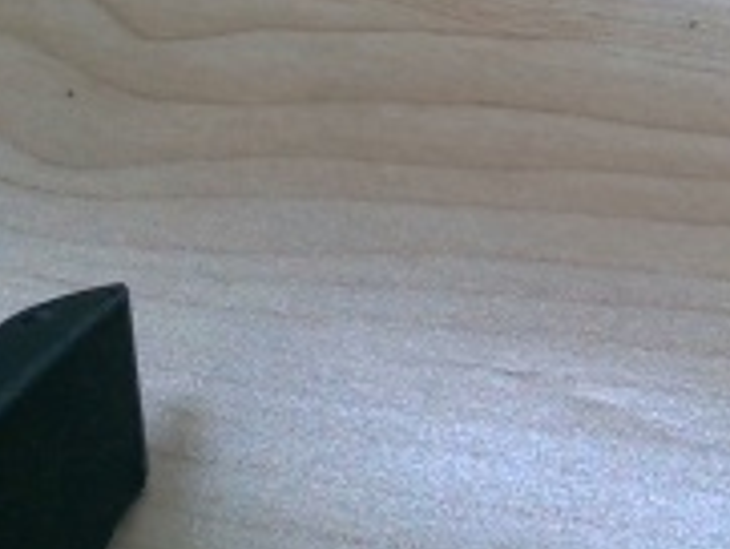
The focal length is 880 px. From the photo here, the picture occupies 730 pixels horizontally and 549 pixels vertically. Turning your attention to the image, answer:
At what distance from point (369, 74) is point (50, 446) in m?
0.075

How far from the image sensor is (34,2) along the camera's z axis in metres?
0.140

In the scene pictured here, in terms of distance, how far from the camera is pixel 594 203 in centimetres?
11.6

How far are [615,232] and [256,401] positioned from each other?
0.167 ft

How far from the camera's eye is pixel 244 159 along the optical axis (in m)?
0.123

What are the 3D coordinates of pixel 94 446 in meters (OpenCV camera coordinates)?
(-0.024, 0.015, 0.081)

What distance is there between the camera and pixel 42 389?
0.073 metres

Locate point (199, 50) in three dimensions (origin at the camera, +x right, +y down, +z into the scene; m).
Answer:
(-0.024, -0.033, 0.133)

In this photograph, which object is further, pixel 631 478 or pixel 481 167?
pixel 481 167

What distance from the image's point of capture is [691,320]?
0.107m

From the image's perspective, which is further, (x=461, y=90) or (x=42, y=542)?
(x=461, y=90)

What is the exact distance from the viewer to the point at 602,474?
9.9 cm

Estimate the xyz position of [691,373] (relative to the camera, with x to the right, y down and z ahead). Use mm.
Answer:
(40, 12, 104)

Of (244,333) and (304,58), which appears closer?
(244,333)

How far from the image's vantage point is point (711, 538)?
94mm

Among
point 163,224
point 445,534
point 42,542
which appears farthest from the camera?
point 163,224

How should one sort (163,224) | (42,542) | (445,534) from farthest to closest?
(163,224), (445,534), (42,542)

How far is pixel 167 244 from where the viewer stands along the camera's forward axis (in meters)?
0.117

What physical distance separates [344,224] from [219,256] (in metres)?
0.017

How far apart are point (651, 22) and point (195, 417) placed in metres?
0.088

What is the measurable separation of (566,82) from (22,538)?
3.65 inches

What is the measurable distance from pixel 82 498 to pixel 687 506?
64 mm

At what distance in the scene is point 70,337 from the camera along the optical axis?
7.8 centimetres
